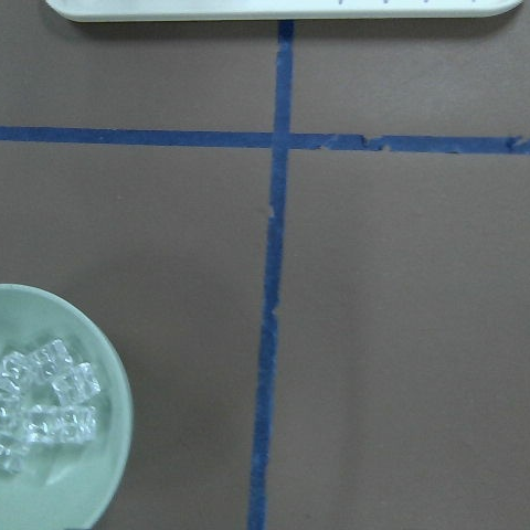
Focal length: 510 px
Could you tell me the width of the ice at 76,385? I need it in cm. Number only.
2.5

